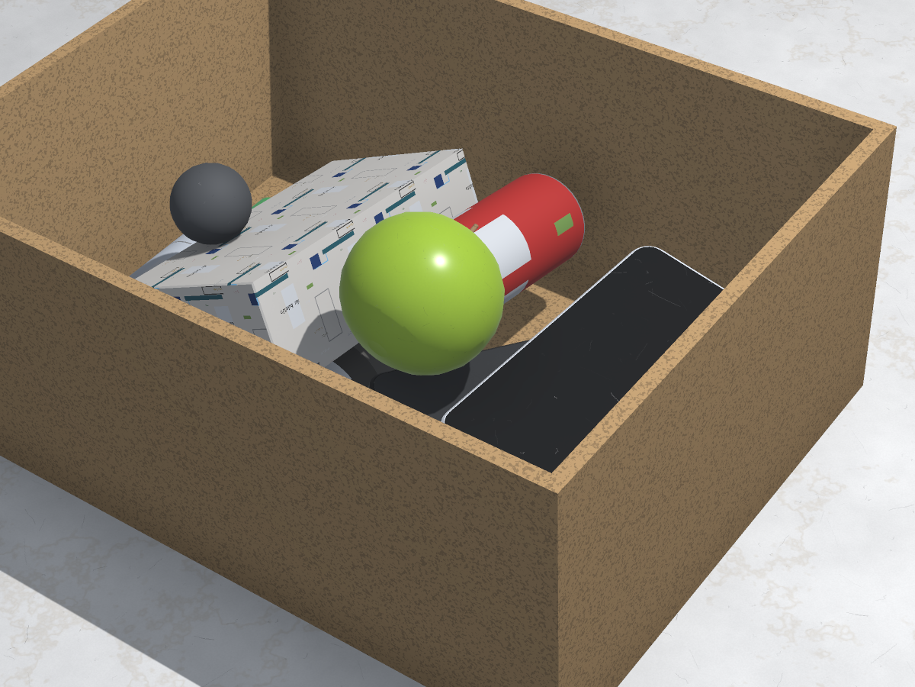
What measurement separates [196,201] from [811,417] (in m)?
0.335

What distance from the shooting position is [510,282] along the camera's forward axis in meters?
1.040

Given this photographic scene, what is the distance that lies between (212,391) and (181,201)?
160 millimetres

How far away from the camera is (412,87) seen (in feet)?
3.778

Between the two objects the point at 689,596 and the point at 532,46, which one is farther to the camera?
the point at 532,46

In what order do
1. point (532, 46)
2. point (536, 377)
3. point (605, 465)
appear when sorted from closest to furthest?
point (605, 465) → point (536, 377) → point (532, 46)

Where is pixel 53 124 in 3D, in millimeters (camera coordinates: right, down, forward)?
(-214, -116, 1059)

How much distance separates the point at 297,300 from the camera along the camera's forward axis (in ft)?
3.244

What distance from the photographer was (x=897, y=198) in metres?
1.208

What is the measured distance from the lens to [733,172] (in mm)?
1041

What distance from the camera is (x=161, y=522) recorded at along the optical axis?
1002 millimetres

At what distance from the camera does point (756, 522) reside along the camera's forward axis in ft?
3.313

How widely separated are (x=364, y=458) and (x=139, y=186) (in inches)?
13.46

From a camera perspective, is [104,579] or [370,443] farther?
[104,579]

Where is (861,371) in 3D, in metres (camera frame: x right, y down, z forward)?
(0.217, 0.015, 1.072)

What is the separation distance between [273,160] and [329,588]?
381 millimetres

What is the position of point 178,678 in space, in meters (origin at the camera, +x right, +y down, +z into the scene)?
(-0.132, 0.159, 0.947)

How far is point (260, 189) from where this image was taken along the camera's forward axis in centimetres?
123.3

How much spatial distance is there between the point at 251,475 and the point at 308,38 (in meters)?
0.353

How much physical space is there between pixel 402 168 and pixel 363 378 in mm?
126

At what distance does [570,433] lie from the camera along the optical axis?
947mm

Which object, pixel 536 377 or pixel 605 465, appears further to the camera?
pixel 536 377

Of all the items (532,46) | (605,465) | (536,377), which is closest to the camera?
(605,465)
